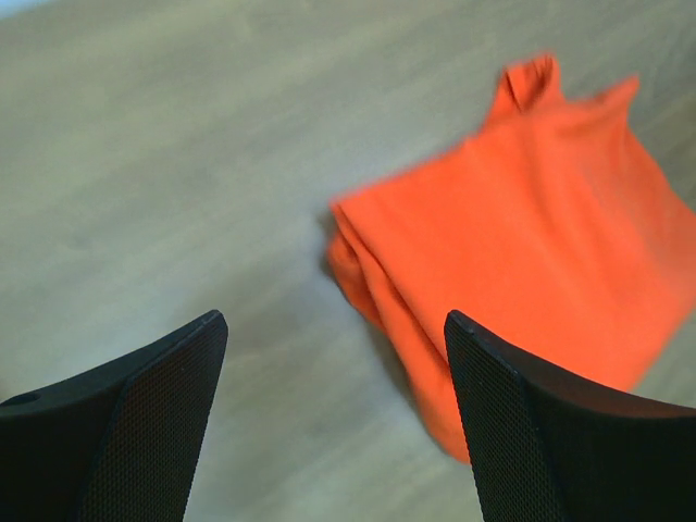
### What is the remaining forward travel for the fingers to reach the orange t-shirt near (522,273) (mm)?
88 mm

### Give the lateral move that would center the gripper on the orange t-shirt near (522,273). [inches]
4.6 in to the right

